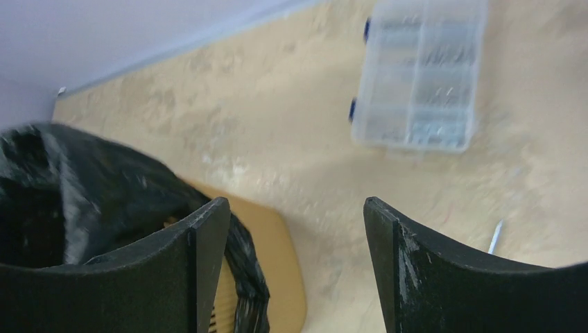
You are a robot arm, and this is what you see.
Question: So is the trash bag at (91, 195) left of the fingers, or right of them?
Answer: Left

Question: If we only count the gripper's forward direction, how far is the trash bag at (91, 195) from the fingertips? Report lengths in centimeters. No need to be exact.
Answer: 2 cm

